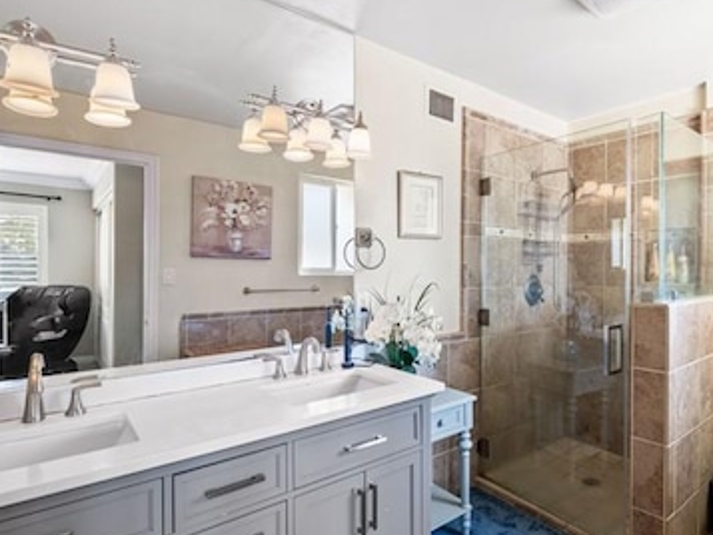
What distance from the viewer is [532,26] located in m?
1.99

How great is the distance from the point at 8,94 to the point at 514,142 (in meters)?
2.39

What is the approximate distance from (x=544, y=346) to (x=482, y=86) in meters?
1.58

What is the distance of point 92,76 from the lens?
1682 mm

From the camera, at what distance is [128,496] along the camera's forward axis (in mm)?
1228

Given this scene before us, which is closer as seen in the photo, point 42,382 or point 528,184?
point 42,382

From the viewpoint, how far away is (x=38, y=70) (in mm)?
1560

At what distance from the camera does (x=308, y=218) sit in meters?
2.10

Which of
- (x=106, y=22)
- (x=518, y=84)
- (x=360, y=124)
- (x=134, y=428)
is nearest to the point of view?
(x=134, y=428)

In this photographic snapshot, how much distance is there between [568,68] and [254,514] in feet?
8.02

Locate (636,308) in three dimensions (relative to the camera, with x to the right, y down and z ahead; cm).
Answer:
(126, 18, 194)

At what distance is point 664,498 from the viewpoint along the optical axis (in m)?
1.81

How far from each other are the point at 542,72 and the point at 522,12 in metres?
0.60

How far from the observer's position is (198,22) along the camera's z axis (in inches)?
74.1

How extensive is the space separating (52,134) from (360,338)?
54.0 inches

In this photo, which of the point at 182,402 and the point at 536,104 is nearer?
the point at 182,402

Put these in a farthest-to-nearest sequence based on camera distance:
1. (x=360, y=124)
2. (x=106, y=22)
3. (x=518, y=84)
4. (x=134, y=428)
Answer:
(x=518, y=84)
(x=360, y=124)
(x=106, y=22)
(x=134, y=428)

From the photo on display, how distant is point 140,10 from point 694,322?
2.59m

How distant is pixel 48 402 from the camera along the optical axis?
1.61 metres

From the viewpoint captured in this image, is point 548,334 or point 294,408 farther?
point 548,334

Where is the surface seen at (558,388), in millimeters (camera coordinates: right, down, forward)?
(1219, 718, 2633)

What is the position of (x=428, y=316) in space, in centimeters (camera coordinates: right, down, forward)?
(37, 24, 223)

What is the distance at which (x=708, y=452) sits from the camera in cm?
206
